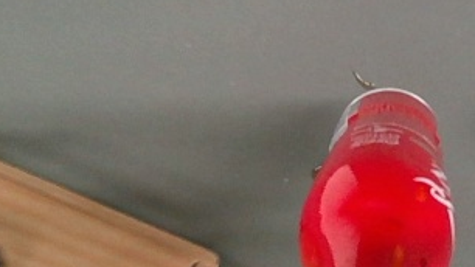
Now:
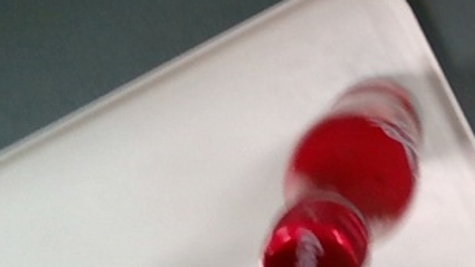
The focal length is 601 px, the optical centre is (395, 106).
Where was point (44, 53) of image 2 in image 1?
out of view
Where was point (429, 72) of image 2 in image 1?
out of view
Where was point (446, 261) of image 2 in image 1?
out of view
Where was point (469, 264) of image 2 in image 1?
out of view
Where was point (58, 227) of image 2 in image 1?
out of view
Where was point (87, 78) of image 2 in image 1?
out of view
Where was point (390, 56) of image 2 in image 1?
out of view
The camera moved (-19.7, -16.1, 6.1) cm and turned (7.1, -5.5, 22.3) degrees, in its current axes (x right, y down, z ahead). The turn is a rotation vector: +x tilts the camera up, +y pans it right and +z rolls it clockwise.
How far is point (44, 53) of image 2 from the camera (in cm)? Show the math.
Match in image 1: out of view, so can't triangulate
Depth: about 32.5 cm
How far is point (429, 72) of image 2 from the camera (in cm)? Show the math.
Match in image 1: out of view, so can't triangulate
Depth: about 31.9 cm
